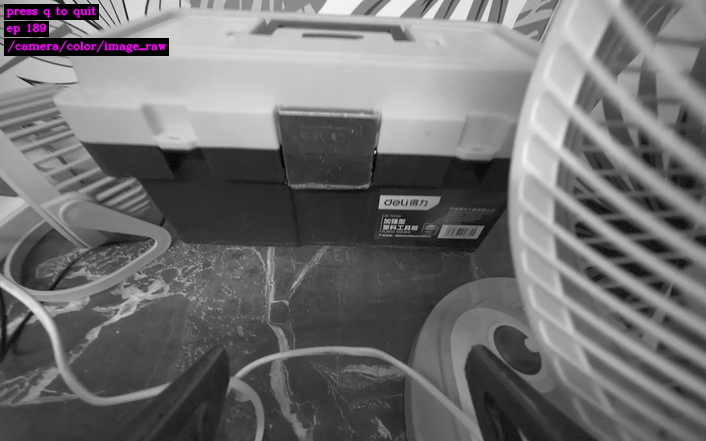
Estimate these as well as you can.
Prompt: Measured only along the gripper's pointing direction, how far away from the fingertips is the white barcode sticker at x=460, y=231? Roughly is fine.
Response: 16 cm

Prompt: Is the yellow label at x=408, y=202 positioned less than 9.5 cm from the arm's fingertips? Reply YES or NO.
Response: NO

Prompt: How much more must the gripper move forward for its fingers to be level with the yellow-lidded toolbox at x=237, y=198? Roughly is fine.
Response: 14 cm

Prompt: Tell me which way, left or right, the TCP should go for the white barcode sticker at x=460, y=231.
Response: right

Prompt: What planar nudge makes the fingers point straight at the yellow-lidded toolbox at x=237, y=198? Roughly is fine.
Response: 10 cm left and 1 cm up

